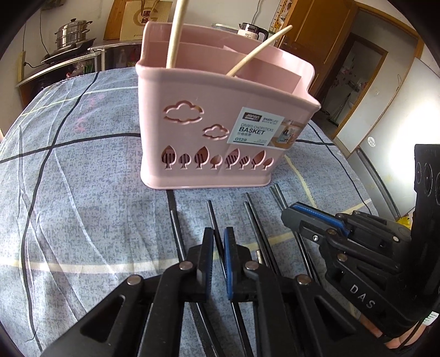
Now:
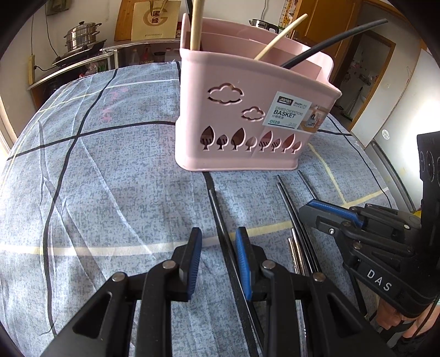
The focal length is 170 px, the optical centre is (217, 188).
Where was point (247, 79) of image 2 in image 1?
[206, 96]
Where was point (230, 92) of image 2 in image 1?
[188, 110]
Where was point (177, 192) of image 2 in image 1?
[138, 213]
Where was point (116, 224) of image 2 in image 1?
[82, 243]
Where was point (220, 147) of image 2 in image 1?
[183, 165]
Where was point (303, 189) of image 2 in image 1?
[274, 208]
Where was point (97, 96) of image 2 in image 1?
[75, 103]
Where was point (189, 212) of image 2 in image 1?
[149, 233]
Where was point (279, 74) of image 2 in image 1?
[246, 88]
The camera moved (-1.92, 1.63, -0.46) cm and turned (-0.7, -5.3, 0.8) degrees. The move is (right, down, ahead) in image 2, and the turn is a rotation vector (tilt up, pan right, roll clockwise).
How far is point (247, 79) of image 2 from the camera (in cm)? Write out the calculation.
Same point in image 1: (206, 96)
Lens distortion: too large to triangulate
Depth ≈ 9.6 cm
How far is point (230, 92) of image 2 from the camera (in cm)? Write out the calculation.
Same point in image 1: (188, 110)
Lens distortion: too large to triangulate
Depth ≈ 10.5 cm
